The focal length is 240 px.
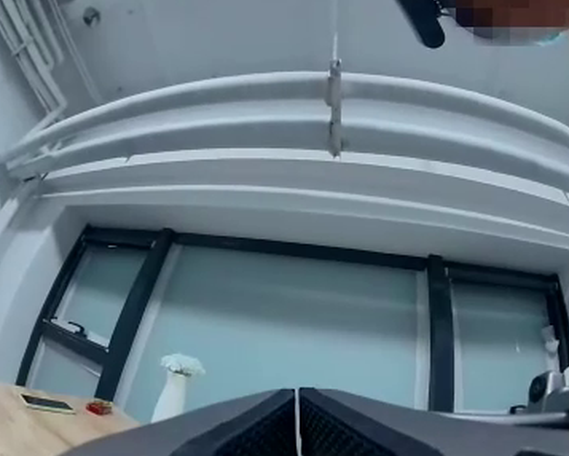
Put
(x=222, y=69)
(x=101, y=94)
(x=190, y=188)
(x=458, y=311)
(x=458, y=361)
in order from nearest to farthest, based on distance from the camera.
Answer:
(x=458, y=361)
(x=458, y=311)
(x=190, y=188)
(x=222, y=69)
(x=101, y=94)

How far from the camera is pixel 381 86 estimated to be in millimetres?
799

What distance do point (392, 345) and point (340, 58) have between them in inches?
77.43

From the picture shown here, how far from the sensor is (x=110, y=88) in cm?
214.9

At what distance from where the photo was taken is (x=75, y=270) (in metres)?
1.500

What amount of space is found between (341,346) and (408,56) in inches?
79.70

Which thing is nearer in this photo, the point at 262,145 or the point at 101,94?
the point at 262,145

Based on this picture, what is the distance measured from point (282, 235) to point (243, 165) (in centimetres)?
42.8

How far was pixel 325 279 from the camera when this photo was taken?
1.242 m

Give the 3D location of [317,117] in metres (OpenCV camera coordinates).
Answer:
(0.138, -0.470, 0.984)

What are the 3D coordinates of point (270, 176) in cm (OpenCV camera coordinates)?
(-7.5, -27.4, 126.9)

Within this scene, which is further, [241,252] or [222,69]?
[222,69]

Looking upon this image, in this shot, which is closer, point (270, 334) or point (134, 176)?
point (270, 334)

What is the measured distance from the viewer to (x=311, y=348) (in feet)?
3.403

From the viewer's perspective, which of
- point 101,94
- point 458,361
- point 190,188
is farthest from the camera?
point 101,94

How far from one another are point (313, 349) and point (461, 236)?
0.900 meters

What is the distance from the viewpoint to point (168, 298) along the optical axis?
4.224ft

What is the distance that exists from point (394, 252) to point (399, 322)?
0.374 metres

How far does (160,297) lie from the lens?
4.259 ft

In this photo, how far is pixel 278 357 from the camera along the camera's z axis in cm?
102.7

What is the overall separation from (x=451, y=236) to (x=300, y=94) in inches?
36.50

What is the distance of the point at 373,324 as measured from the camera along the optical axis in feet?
3.497

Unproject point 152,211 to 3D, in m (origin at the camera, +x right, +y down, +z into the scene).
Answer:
(-0.803, -0.118, 1.376)
